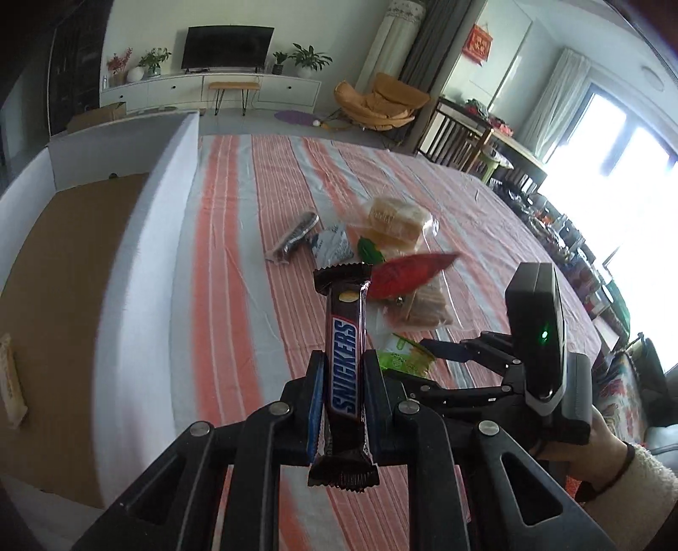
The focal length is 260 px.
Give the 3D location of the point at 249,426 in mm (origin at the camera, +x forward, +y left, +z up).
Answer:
(66, 27, -40)

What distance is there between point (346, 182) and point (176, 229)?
1.007 ft

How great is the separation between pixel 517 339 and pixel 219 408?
0.211 m

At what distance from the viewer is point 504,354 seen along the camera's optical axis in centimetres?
18.5

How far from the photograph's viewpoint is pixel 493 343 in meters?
0.210

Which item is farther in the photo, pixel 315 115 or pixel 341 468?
pixel 315 115

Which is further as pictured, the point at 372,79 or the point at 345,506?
the point at 372,79

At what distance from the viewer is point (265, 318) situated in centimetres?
23.6

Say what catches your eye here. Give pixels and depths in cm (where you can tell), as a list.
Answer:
- flat television [229,47]
- orange lounge chair [379,104]: 187.0 cm
- orange-and-grey striped tablecloth [263,187]: 36.5 cm
- long white media cabinet [212,89]: 170.5 cm
- big window [615,140]

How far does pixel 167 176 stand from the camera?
0.572 ft

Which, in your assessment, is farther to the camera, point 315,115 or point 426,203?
point 315,115

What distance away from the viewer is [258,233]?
0.301 m

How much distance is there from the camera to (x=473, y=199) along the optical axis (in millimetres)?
636

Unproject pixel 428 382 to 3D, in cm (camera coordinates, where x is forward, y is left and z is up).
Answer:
(17.5, -6.3, -6.7)

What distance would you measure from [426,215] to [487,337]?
0.628ft

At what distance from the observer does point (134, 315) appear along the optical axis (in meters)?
0.109

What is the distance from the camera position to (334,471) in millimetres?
84

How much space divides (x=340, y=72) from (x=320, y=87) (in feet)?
0.942
